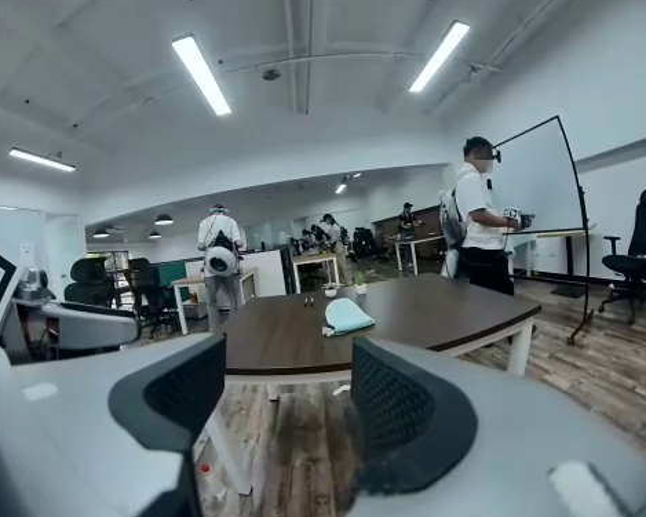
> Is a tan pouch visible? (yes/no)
no
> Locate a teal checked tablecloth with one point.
I don't see any teal checked tablecloth in this image.
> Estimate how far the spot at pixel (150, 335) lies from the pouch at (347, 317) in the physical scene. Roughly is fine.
9 feet
